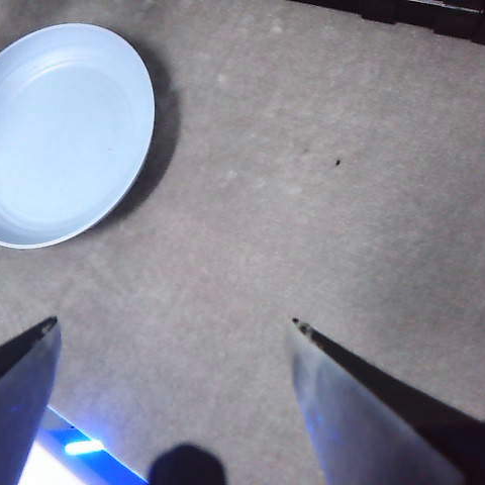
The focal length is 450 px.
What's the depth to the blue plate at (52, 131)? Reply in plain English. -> 403 mm, roughly.
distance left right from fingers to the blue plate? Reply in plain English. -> I'd say 113 mm to the left.
